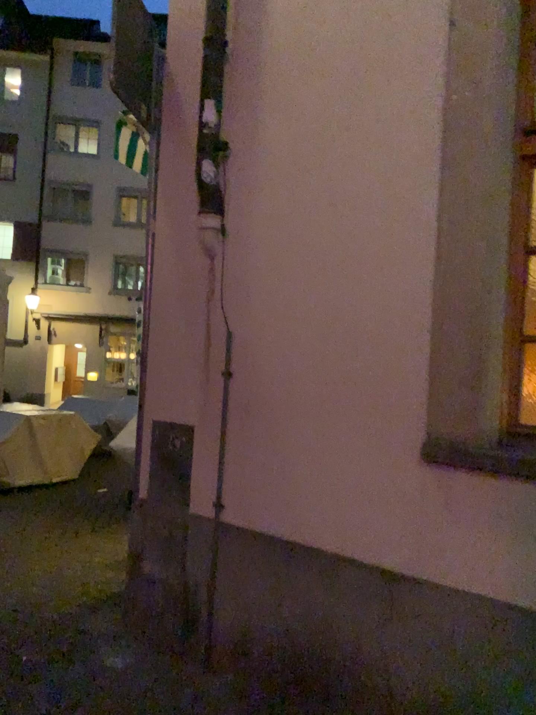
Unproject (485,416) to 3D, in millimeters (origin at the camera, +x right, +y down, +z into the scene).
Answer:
(767, 233, 2078)

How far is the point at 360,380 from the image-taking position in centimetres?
228

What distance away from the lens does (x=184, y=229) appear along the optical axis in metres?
2.88

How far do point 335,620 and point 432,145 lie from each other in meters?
1.81

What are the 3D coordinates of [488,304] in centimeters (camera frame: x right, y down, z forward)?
(78, -16, 208)

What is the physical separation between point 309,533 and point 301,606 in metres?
0.29

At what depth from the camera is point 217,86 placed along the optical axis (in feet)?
9.30

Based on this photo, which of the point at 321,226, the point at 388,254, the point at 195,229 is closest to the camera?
the point at 388,254

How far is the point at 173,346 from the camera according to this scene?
2.92m

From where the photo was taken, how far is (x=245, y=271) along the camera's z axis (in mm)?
2656

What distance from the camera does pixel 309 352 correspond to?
243cm

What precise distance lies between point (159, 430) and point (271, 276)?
0.98 m

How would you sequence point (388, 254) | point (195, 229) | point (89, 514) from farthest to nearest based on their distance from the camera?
1. point (89, 514)
2. point (195, 229)
3. point (388, 254)

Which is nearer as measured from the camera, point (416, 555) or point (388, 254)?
point (416, 555)

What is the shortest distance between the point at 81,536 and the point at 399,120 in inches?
149

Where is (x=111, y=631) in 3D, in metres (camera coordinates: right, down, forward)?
(-0.78, 1.41, 2.97)

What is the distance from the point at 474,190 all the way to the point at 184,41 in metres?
1.67

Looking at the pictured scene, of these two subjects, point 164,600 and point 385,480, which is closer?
point 385,480

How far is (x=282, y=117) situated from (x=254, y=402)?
49.1 inches

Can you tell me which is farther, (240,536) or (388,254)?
(240,536)

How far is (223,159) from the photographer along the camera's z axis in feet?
9.10

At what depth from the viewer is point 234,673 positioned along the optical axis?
2.54m

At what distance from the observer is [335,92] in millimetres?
2410
